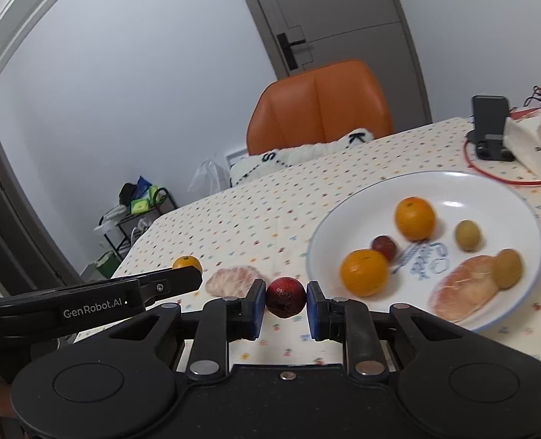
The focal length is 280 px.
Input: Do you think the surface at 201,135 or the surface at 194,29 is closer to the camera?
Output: The surface at 194,29.
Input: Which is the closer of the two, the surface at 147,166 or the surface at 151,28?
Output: The surface at 151,28.
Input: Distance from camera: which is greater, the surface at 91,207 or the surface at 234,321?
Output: The surface at 91,207.
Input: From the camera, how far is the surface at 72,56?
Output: 1.47 m.
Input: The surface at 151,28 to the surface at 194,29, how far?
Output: 0.31 m.
